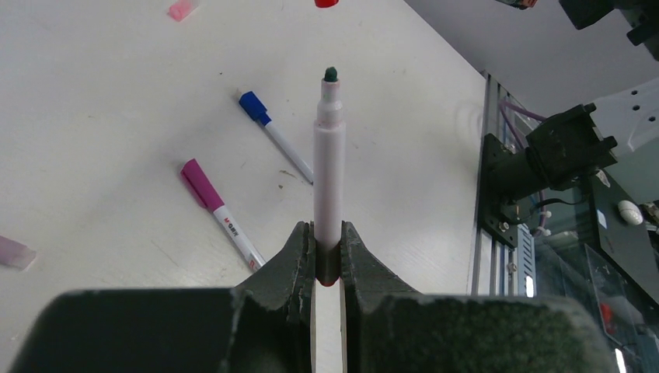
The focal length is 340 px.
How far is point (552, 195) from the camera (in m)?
0.600
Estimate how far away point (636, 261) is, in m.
0.644
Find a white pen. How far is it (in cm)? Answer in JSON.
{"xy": [328, 124], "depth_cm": 9.2}
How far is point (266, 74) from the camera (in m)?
0.341
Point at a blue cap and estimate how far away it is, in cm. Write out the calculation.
Position in the image: (250, 102)
Endpoints: (243, 94), (267, 123)
Span in pixels = sqrt((267 - 243)^2 + (123 - 94)^2) = 38 px
Real span ≈ 3.2 cm
Depth = focal length * real span / span in pixels = 340 * 3.2 / 38 = 28.6 cm
